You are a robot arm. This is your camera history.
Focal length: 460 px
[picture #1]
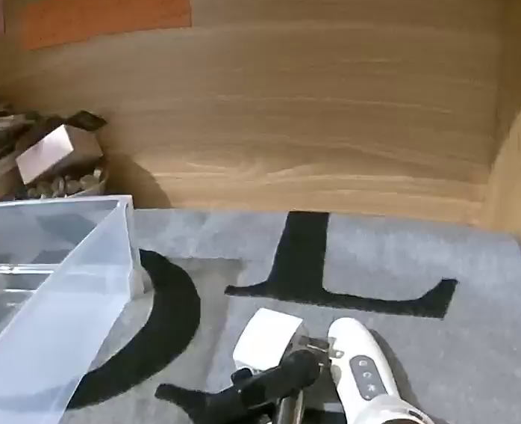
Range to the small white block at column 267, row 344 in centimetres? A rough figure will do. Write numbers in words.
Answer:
twenty-four centimetres
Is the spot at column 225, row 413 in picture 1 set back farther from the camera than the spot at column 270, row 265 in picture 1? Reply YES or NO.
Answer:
NO
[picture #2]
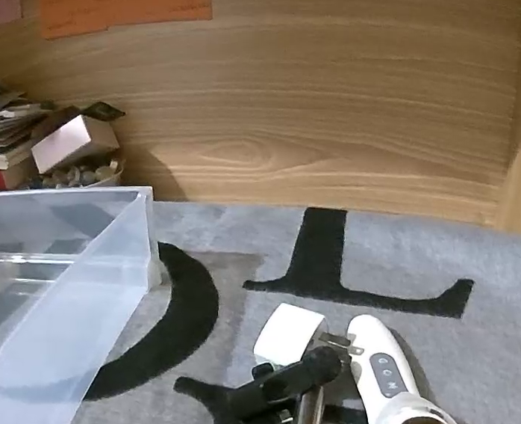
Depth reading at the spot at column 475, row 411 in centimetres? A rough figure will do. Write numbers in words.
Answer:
twenty-two centimetres
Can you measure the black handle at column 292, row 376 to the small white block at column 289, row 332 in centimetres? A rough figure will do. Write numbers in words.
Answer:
three centimetres
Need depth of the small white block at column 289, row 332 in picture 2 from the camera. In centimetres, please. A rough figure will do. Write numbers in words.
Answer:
twenty-four centimetres
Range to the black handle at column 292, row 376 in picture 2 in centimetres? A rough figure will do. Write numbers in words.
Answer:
twenty-two centimetres
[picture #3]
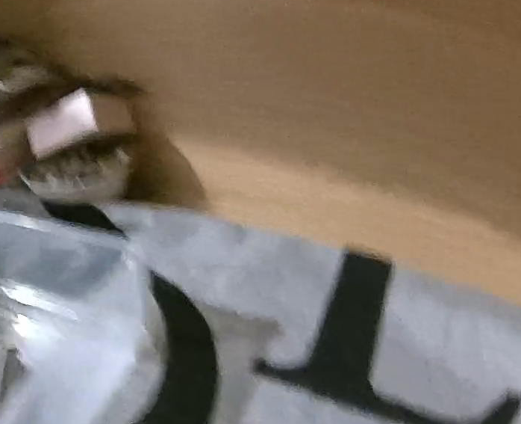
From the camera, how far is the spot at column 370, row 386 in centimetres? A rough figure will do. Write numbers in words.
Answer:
twenty-six centimetres
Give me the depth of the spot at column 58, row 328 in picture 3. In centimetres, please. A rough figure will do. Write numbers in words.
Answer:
twenty-seven centimetres
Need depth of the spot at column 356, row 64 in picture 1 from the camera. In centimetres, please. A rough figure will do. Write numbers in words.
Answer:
forty-five centimetres
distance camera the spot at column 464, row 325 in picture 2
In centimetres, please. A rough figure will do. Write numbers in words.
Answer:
twenty-nine centimetres
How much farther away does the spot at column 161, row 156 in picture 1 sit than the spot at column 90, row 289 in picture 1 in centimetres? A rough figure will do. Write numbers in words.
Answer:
twenty-five centimetres
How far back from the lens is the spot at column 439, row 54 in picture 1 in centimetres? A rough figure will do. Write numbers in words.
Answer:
forty-three centimetres
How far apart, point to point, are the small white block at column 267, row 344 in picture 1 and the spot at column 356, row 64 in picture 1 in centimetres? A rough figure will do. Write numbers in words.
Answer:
thirty-two centimetres
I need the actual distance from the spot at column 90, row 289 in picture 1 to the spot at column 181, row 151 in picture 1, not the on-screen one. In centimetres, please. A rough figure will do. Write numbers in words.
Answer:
twenty-seven centimetres
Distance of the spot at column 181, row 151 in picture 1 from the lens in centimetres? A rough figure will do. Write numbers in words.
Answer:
fifty-one centimetres
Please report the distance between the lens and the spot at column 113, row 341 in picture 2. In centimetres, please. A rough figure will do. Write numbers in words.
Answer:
twenty-eight centimetres
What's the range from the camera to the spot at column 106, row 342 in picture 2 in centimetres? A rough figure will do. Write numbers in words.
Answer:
twenty-seven centimetres
